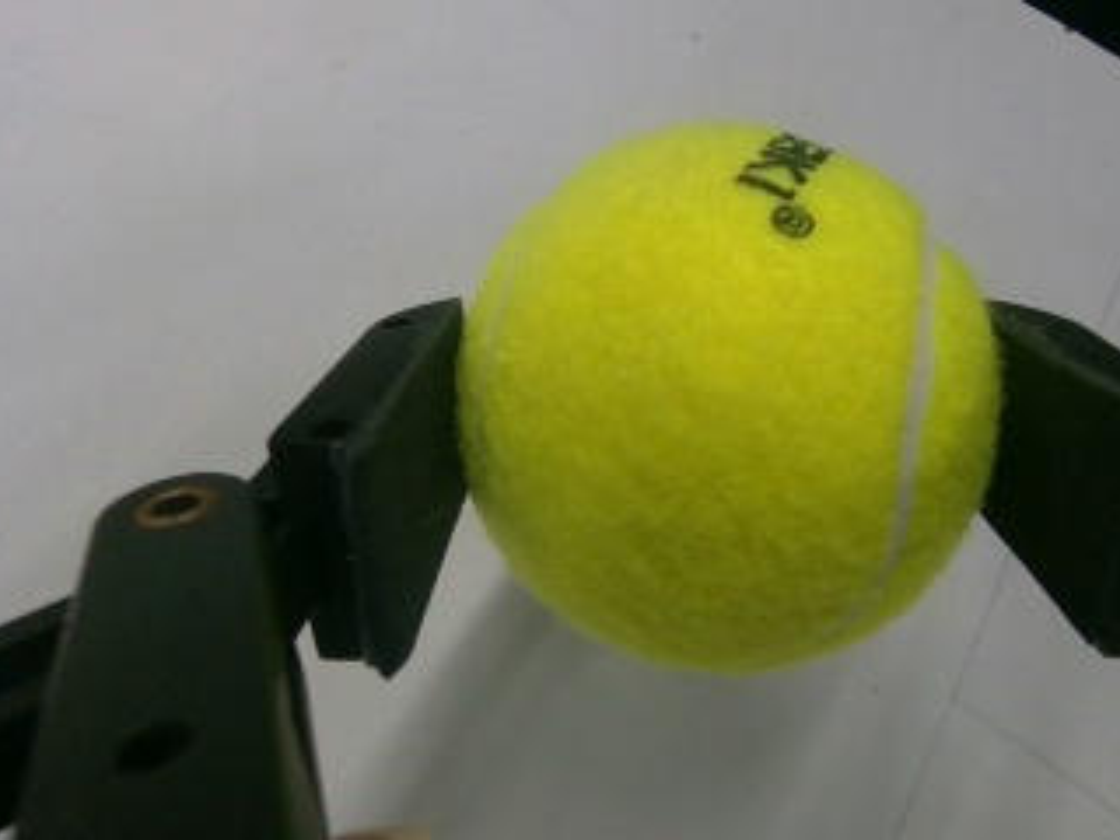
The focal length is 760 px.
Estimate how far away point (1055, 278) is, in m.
0.224
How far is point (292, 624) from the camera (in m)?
0.069
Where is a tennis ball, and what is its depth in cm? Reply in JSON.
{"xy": [726, 376], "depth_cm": 6.1}
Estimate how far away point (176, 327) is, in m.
0.162
